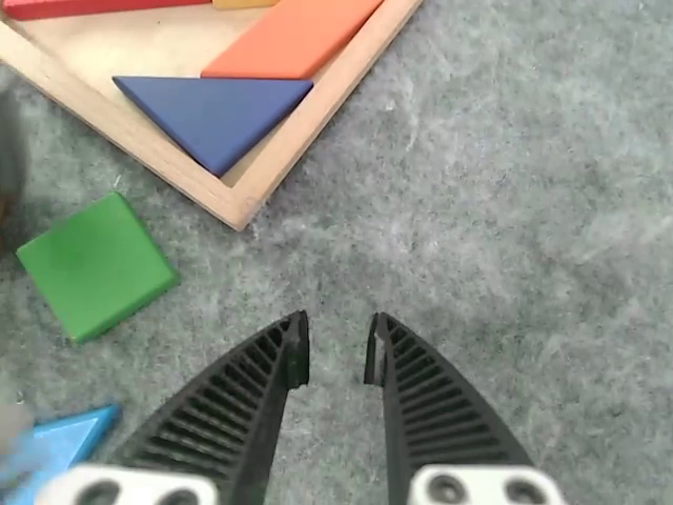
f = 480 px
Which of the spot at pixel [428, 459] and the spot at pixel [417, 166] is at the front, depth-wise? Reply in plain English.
The spot at pixel [428, 459] is nearer the lens.

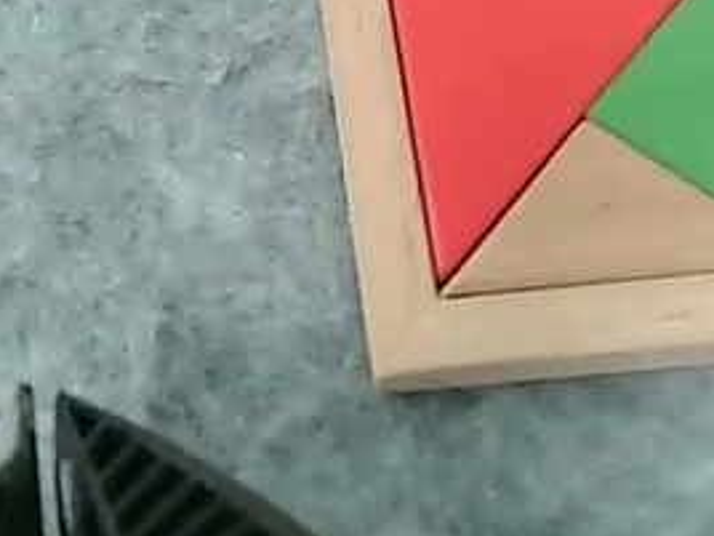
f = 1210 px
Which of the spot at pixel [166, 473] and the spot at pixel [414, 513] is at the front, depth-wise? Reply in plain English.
The spot at pixel [166, 473] is nearer the lens.

